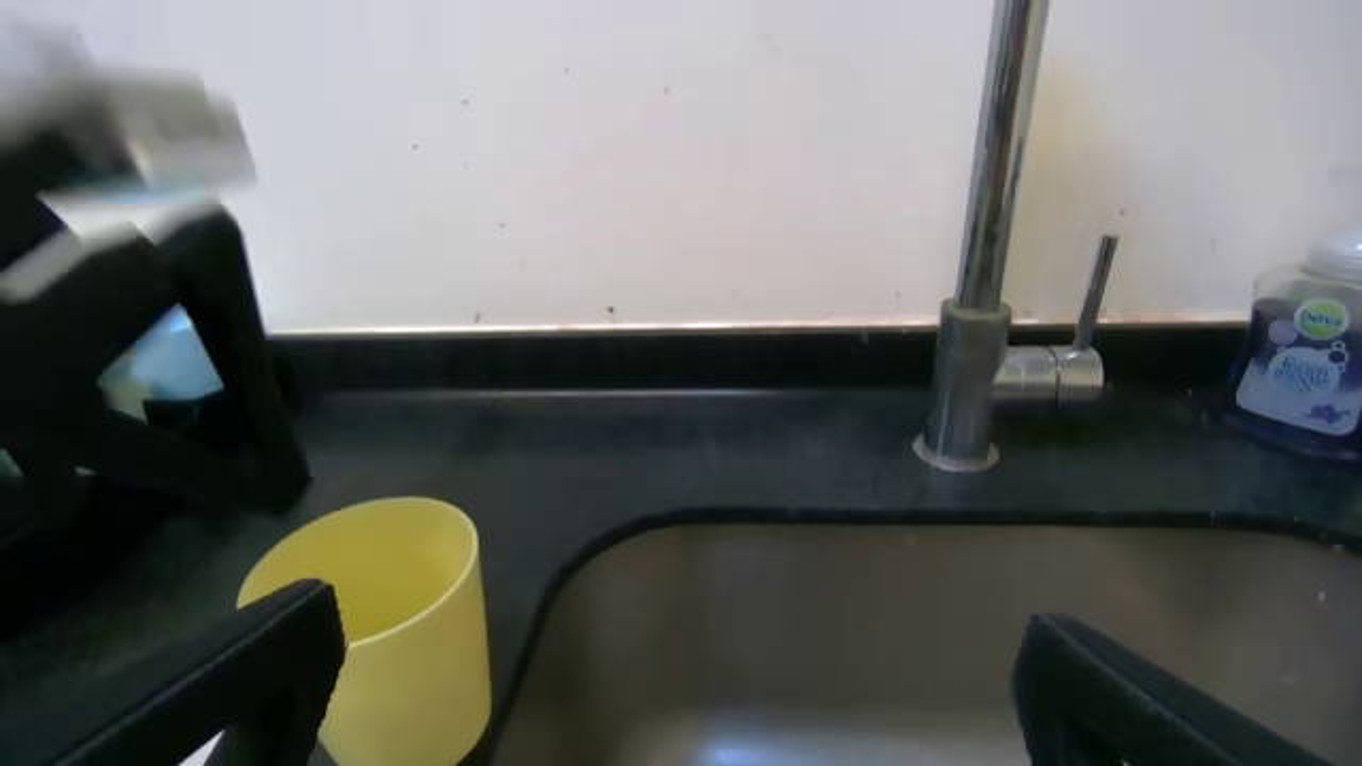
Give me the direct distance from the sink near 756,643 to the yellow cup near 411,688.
15.4 centimetres
